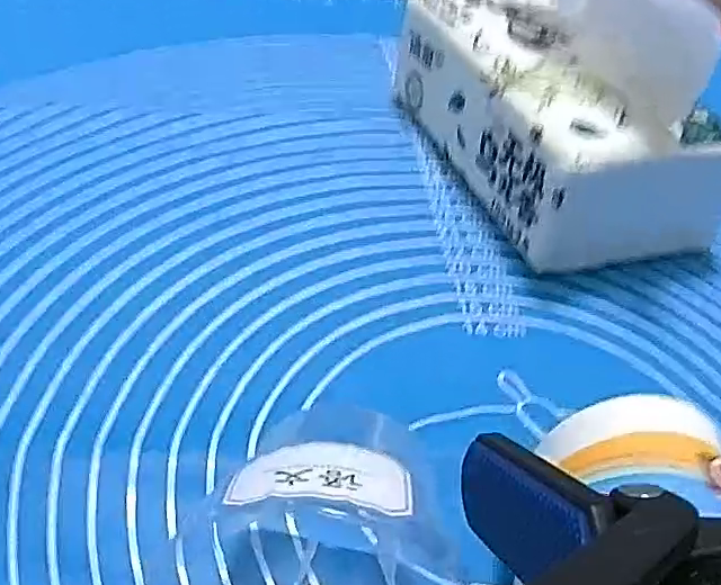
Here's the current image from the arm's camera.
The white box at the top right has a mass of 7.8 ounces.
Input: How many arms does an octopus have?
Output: An octopus has eight arms.
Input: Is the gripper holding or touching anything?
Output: Possibly the round banded object; contact isn't clear.
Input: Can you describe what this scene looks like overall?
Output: A blue mat printed with pale curved lines covers the work surface. A white box with dark printing stands toward the top right, and a clear plastic item with a white label is near the bottom. At the lower right, a black gripper is next to a round object with white, orange and blue bands, and part of a fingertip shows at the edge.
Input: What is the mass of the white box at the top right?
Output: The white box has a mass of 7.8 ounces.
Input: Which one's nearer, the point at column 174, row 119 or the point at column 229, row 214?
Output: point at column 229, row 214
Input: From the camera, how far is the blue mat at column 11, row 221? I need it in inches. Number only.
Output: 10.9
Input: ok so the point at column 19, row 548 and the point at column 519, row 491, which one is further away from the camera in this shot
Output: point at column 19, row 548
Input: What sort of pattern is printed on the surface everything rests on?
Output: It has pale concentric rings printed on it.
